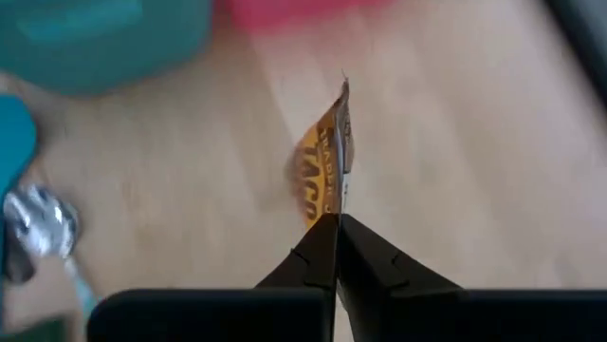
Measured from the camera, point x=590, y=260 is 27 cm away.
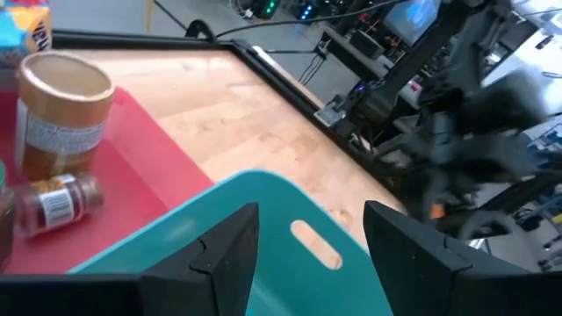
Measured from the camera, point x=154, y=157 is 31 cm away.
